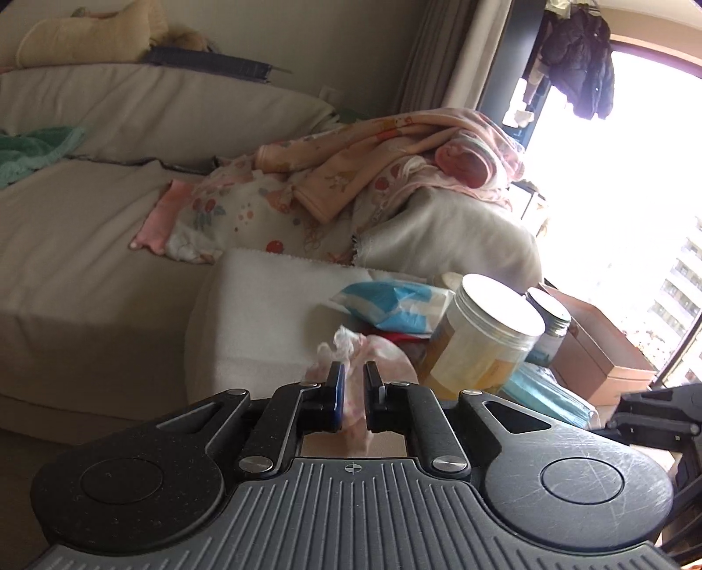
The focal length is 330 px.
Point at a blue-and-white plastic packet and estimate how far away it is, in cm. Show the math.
Position in the image: (408, 307)
Edge pixels: (388, 331), (394, 280)
Apparent size = sqrt((394 - 388)**2 + (331 - 280)**2) = 51 px
Real size ~ 4.7 cm
Depth = focal length * real size / apparent size = 330 * 4.7 / 51 = 30.4 cm
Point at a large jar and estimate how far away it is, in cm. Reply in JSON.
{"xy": [488, 329], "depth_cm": 20.2}
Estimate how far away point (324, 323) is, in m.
0.304
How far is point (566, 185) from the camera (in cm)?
212.7
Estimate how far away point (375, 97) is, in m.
1.069
